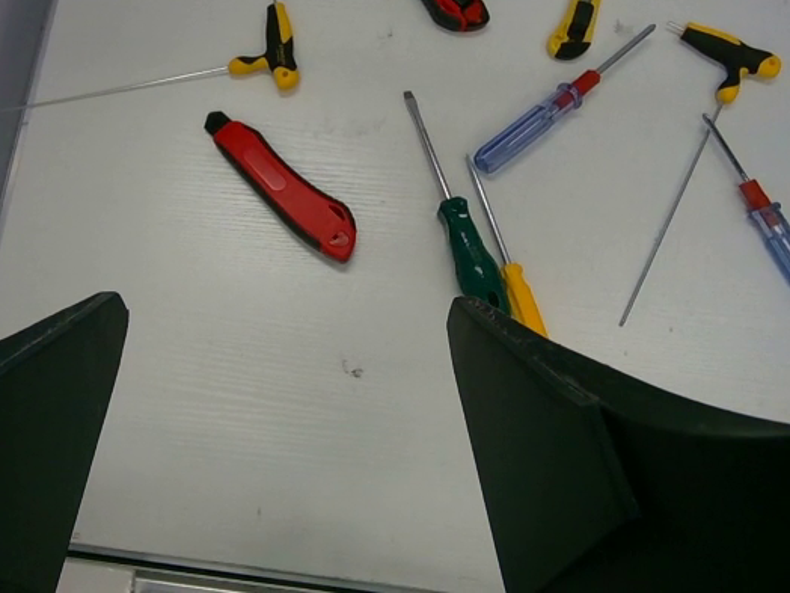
1. If the gripper moved sideways into the green screwdriver @ <472, 254>, which side of the gripper, right or left, would trail behind the contact, as the camera sees it?
(a) left (b) right
a
2. If this photo were mirrored horizontally, would the green screwdriver @ <472, 254> appear to the right or left of the T-handle key @ <272, 49>?
(a) right (b) left
b
3. Counting everything to the gripper's left as seen by the camera, is the yellow screwdriver @ <523, 296> one of the things counted?
(a) no (b) yes
a
4. If a pointer landed on the blue screwdriver @ <540, 125> when it was meant for the T-handle key @ <272, 49>, which direction would correct it, left or right?
(a) right (b) left
b
5. Which side edge, right or left, could the blue screwdriver @ <540, 125> reach with the shorter sideways trip?
(a) right (b) left
a
